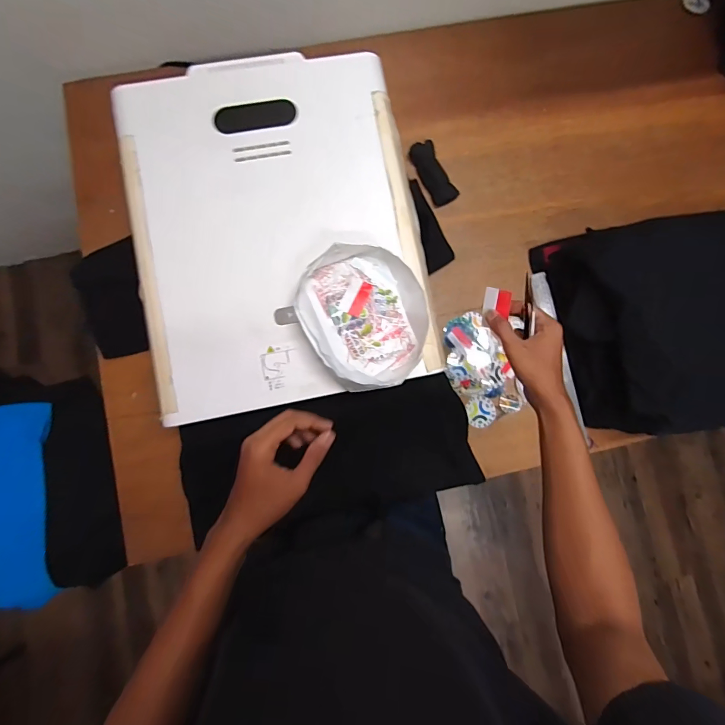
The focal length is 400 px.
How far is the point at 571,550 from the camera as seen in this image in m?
0.416

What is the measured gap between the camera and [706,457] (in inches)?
61.19

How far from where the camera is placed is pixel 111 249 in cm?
71.4

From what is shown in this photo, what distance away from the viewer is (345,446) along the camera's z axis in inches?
29.07

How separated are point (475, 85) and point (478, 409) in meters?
0.661

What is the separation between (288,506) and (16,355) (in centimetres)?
161.1

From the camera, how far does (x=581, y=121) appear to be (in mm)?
787

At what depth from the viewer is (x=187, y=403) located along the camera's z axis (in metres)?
0.555

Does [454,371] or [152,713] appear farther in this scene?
[454,371]

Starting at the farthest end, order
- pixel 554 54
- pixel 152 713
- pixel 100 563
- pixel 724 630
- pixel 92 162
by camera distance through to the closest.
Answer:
pixel 724 630, pixel 100 563, pixel 554 54, pixel 92 162, pixel 152 713

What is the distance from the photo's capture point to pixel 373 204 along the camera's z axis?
0.576 meters

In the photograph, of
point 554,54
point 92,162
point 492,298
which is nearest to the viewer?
point 492,298

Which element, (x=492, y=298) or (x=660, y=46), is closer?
(x=492, y=298)

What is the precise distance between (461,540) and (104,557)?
1112mm

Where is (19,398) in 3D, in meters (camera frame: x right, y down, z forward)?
(-0.719, 0.073, 0.854)

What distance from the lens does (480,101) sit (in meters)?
0.799

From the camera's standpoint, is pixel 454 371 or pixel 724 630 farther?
pixel 724 630

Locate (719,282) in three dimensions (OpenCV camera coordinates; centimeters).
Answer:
(65.8, -15.0, 71.9)

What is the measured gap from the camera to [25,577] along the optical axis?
2.772 feet

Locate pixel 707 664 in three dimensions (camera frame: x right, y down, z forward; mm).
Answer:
(1248, 1087, 1481)

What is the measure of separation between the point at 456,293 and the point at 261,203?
0.390m

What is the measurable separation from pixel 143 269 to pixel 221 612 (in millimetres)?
445

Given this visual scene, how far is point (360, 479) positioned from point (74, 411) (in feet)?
2.127
